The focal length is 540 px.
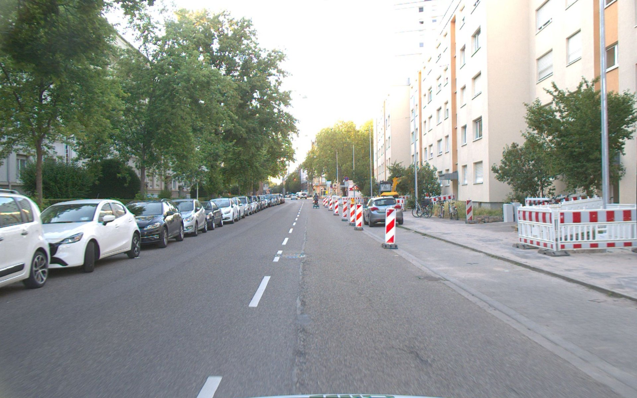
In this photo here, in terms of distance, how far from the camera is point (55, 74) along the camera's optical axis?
11.2 meters

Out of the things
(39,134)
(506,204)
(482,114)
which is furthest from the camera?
(482,114)

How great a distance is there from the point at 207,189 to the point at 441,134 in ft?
78.4

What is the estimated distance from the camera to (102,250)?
38.1 ft

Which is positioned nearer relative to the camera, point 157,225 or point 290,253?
point 290,253

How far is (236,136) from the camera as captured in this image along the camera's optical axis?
56.6 metres

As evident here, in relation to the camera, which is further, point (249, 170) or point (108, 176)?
point (249, 170)

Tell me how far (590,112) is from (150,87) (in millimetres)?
22516

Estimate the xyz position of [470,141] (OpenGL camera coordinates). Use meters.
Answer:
(10.26, 3.61, -37.41)

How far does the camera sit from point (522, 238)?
1498 cm

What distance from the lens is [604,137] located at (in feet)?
60.4

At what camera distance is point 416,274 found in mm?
10810

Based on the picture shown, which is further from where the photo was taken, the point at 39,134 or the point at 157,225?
the point at 39,134

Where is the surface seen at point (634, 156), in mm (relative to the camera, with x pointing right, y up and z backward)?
(12361, 1514, -21326)

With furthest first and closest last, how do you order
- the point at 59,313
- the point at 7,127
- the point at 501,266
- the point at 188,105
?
1. the point at 188,105
2. the point at 7,127
3. the point at 501,266
4. the point at 59,313

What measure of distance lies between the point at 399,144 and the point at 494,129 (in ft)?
123

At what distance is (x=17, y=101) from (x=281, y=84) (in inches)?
1495

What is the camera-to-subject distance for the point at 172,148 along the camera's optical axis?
3050cm

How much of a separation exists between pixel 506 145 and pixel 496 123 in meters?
1.42

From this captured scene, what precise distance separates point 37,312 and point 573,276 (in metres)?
8.56

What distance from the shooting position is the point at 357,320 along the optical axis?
678cm

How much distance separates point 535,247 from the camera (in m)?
14.4

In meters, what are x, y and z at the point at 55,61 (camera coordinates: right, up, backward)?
(-5.65, 2.69, -11.29)
